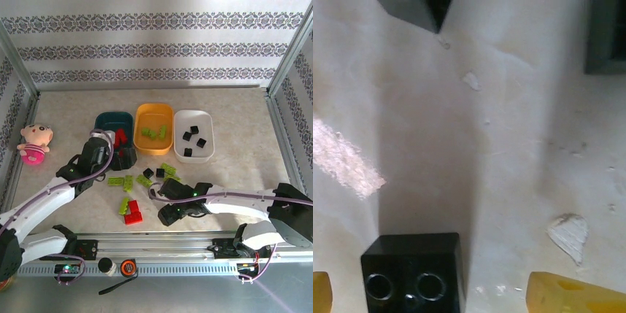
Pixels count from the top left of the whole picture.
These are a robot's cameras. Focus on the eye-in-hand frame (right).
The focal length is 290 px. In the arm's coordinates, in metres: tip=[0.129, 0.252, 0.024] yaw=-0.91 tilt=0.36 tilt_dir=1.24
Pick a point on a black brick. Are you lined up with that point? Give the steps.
Black brick: at (413, 288)
Spot straight below the gripper: (429, 286)
Error right in the image ≈ -0.004 m
Error up in the image ≈ 0.002 m
Image right, in the arm's axes = (cos(yaw), sin(yaw)) = (cos(-0.91), sin(-0.91)) = (0.614, -0.790)
Image up, in the arm's axes = (-sin(yaw), cos(yaw)) = (0.790, 0.614)
Move = error right × image right + error up × image up = -0.004 × (0.614, -0.790) + 0.002 × (0.790, 0.614) = (-0.001, 0.004) m
Target = tip + move = (0.129, 0.252) + (-0.001, 0.004) = (0.128, 0.256) m
Length of the move = √((-0.001)² + 0.004²) = 0.004 m
Lined up (within 0.02 m)? 0.004 < 0.02, so yes
